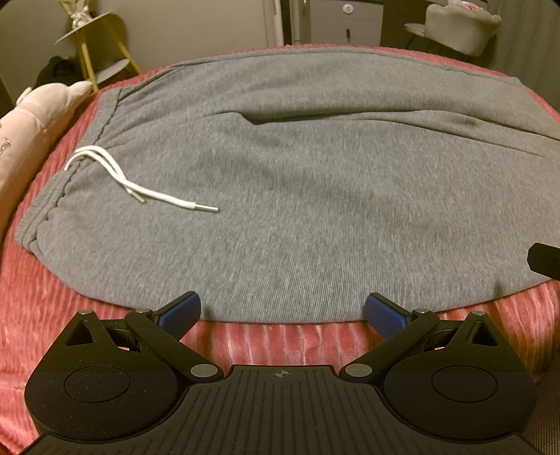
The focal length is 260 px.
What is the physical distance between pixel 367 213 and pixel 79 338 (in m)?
0.260

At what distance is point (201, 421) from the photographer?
0.141 feet

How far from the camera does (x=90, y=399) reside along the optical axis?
1.58 inches

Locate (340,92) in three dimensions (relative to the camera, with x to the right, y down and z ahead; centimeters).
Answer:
(9.5, -22.1, 35.4)

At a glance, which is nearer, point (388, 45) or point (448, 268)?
point (448, 268)

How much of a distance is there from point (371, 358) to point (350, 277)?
16.7 cm

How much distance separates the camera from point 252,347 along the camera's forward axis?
0.207m

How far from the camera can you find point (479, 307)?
0.205 m

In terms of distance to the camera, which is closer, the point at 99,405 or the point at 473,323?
the point at 99,405

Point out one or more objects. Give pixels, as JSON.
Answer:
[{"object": "pink bedspread", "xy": [53, 315]}]

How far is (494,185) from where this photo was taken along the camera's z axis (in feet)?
0.866

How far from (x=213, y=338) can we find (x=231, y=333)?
0.017 metres

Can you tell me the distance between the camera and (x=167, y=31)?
1.485 metres

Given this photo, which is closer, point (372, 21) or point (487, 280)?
point (487, 280)

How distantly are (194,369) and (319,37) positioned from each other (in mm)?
1765

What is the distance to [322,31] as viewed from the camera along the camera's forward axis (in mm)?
1227

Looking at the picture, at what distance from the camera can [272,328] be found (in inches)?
8.58

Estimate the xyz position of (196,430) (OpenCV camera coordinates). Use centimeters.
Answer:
(-1.7, 4.0, 4.0)
